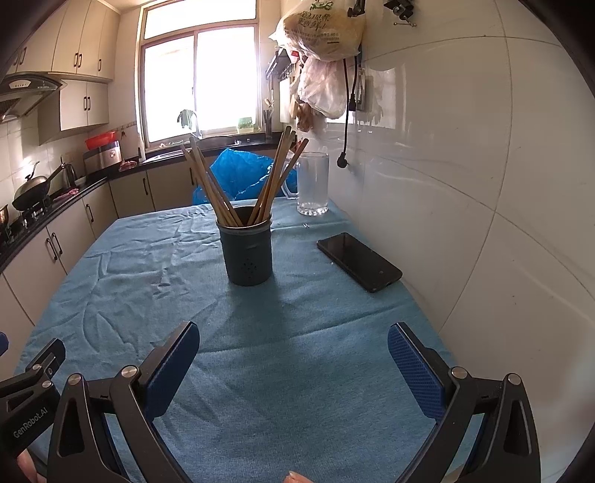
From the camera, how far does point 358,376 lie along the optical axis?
0.220 metres

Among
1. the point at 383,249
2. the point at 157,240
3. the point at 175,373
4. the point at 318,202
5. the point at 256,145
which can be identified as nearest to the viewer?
the point at 175,373

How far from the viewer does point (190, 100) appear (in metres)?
1.584

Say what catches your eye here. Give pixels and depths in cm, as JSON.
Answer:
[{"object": "dark round holder", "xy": [247, 253], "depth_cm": 31.6}, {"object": "desk", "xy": [298, 372], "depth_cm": 22.7}]

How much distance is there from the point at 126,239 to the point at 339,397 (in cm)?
59.3

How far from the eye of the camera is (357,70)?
508 millimetres

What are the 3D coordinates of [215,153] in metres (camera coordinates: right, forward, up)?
(-0.531, 1.384, 0.711)

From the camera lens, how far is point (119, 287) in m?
0.329

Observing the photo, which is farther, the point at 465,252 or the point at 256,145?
the point at 256,145

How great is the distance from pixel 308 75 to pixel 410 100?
0.407 meters

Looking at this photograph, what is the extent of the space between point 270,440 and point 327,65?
36.93 inches

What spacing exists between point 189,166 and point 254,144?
18.75 inches

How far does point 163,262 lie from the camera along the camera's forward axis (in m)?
0.399

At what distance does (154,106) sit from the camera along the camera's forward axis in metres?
1.507

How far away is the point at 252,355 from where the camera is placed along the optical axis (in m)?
0.245

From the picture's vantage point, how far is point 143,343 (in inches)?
9.51

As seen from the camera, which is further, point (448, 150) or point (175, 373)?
point (448, 150)

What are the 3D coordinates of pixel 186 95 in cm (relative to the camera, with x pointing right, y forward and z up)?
(-98.4, 154.6, 149.8)
